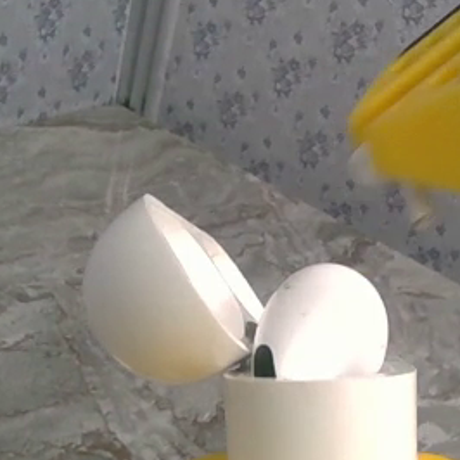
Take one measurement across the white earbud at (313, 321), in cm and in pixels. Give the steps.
Physical size ≈ 1.4 cm
Edges: (260, 321), (386, 321)
Apparent size = 386 − 260 = 126 px
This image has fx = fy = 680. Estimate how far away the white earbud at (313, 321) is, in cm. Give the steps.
Depth = focal length × physical size ÷ apparent size = 680 × 1.4 ÷ 126 = 7.6 cm
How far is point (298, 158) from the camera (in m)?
0.807
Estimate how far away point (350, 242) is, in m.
0.691
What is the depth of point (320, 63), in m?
0.755
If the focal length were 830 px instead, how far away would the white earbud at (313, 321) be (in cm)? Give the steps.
Depth = focal length × physical size ÷ apparent size = 830 × 1.4 ÷ 126 = 9.2 cm
